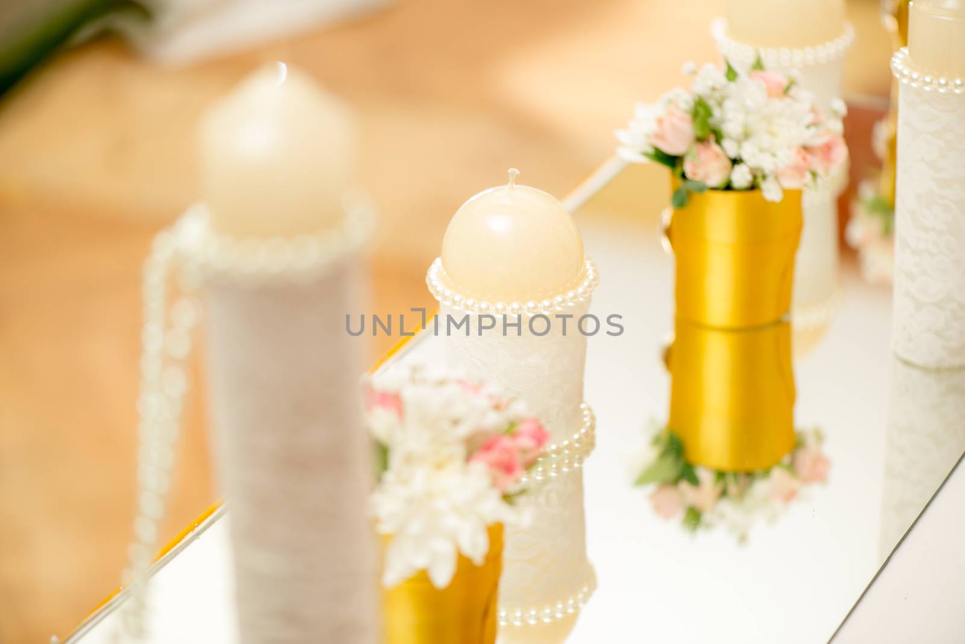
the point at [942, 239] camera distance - 105 centimeters
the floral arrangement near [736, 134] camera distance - 99 centimeters
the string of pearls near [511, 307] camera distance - 91 centimeters
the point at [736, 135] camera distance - 99 centimeters
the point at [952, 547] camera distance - 95 centimeters
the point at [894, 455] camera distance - 101 centimeters
